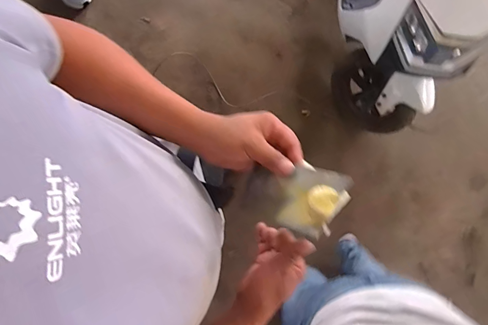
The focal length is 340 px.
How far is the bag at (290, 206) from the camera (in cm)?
41.3
